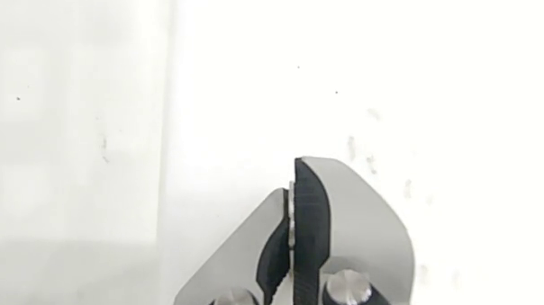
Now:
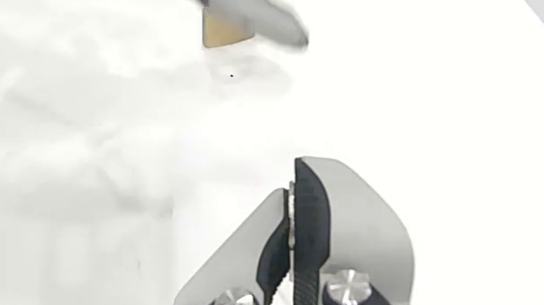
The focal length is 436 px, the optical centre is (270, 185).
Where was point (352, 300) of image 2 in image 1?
moved
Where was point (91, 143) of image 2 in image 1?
out of view
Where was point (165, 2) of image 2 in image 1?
out of view
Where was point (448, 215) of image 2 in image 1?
out of view
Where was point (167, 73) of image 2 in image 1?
out of view
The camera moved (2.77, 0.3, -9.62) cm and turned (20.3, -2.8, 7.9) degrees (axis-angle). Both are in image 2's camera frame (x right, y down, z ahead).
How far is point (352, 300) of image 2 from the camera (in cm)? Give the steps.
Same point in image 1: it moved, so can't triangulate
Depth by eye: about 8.4 cm
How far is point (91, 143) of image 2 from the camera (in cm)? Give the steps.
Same point in image 1: out of view, so can't triangulate
Depth by eye: about 29.0 cm
